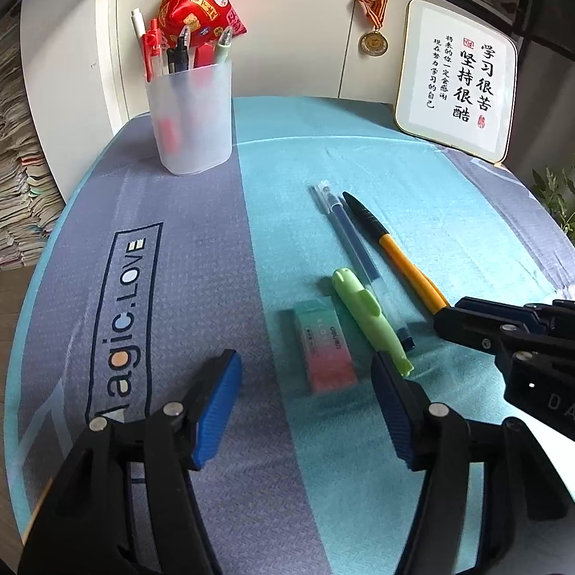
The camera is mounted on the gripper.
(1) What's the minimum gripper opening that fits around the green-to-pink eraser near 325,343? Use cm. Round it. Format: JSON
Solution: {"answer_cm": 2}
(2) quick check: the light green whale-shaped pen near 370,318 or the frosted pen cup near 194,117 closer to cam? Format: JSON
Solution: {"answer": "light green whale-shaped pen"}
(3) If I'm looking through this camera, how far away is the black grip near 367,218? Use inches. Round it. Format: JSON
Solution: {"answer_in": 7}
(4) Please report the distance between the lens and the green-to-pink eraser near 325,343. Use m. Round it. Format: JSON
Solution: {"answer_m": 0.12}
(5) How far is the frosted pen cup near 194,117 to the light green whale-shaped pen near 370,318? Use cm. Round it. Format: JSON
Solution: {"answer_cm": 20}
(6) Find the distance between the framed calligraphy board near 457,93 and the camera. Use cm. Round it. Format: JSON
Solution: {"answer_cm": 28}
